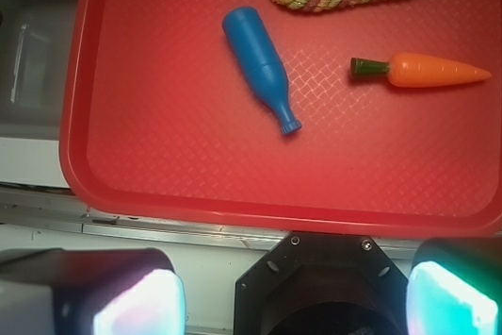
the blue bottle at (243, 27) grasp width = 3.2 centimeters
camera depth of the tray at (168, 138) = 27.9 centimeters
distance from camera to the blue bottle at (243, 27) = 24.8 centimeters
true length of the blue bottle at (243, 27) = 10.8 centimeters
